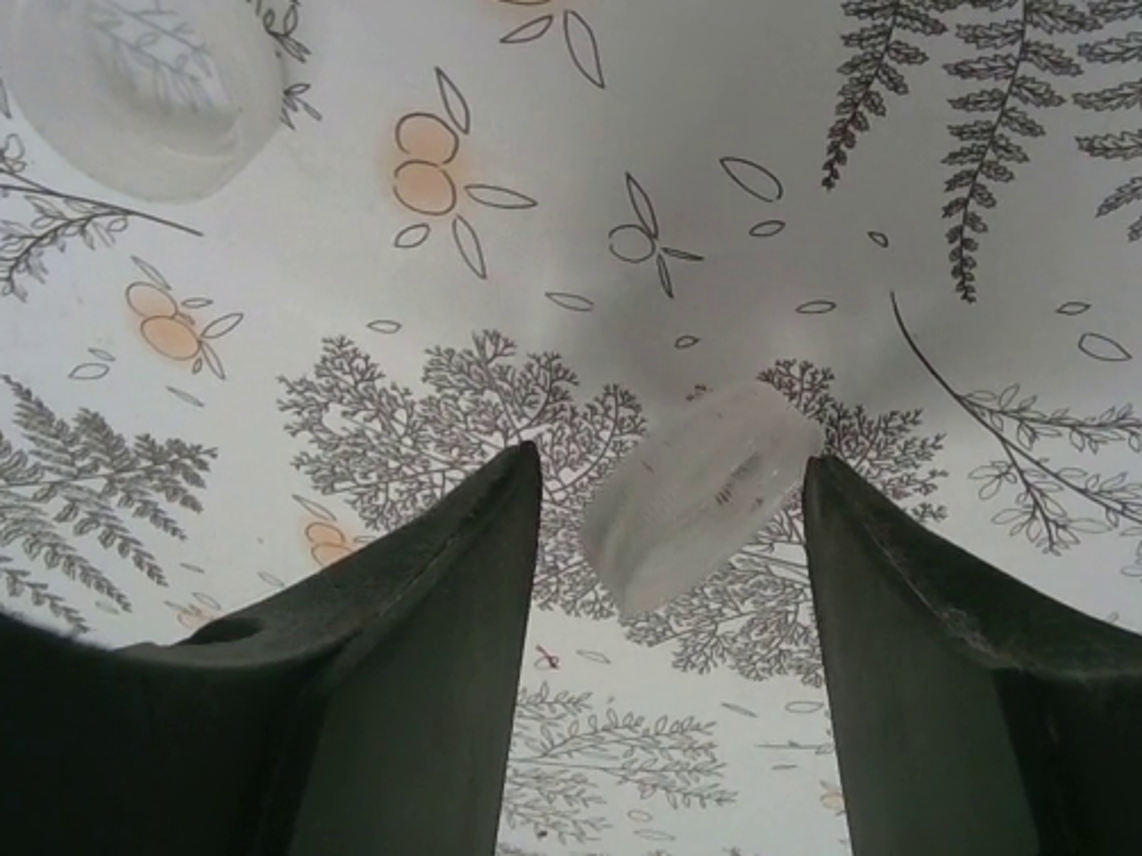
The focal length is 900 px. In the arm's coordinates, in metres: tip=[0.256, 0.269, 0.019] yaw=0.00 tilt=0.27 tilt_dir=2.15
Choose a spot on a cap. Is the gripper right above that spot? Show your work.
Cap: pixel (700, 496)
Spot straight below the gripper: (670, 467)
Gap right in the picture: about 0.006 m
Gap up in the picture: about -0.001 m
Picture right, in the arm's axes = (cos(yaw), sin(yaw)) = (cos(0.00), sin(0.00)) = (1.000, 0.000)
Picture up, in the arm's axes = (-sin(yaw), cos(yaw)) = (0.000, 1.000)
Move = gap right * picture right + gap up * picture up = 0.006 * (1.000, 0.000) + (-0.001) * (0.000, 1.000) = (0.006, -0.001) m
New position = tip + move = (0.256, 0.269) + (0.006, -0.001) = (0.262, 0.268) m
Length of the move = sqrt(0.006^2 + (-0.001)^2) = 0.006 m
Lined up (within 0.02 m)? 0.006 < 0.02, so yes
